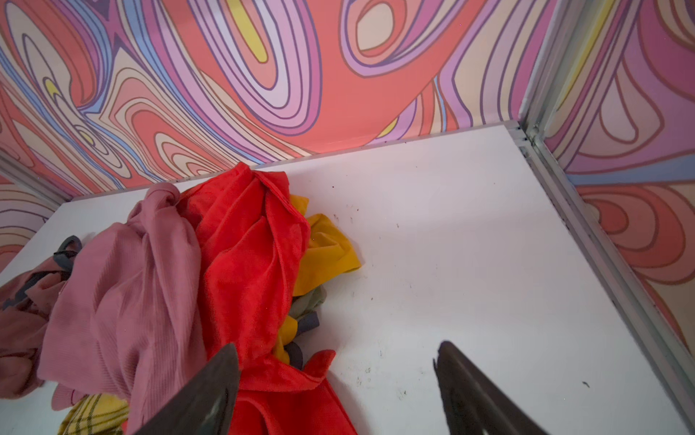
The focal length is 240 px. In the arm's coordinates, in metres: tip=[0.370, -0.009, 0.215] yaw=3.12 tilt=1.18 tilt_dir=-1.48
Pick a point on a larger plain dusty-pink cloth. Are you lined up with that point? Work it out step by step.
Larger plain dusty-pink cloth: at (124, 348)
Spot straight below the gripper: (384, 404)
Error right in the picture ~ -0.167 m
Error up in the picture ~ 0.023 m
Picture right, in the arm's axes = (cos(yaw), sin(yaw)) = (cos(3.12), sin(3.12)) = (-1.000, 0.022)
Picture up, in the arm's axes = (-sin(yaw), cos(yaw)) = (-0.022, -1.000)
Move = error right * picture right + error up * picture up = -0.167 * (-1.000, 0.022) + 0.023 * (-0.022, -1.000) = (0.166, -0.027) m
Goal = tip + move = (0.370, -0.009) + (0.166, -0.027) = (0.536, -0.036) m
Length of the move = sqrt(0.166**2 + (-0.027)**2) = 0.168 m
Lined up (within 0.02 m)? 0.168 >= 0.02, so no
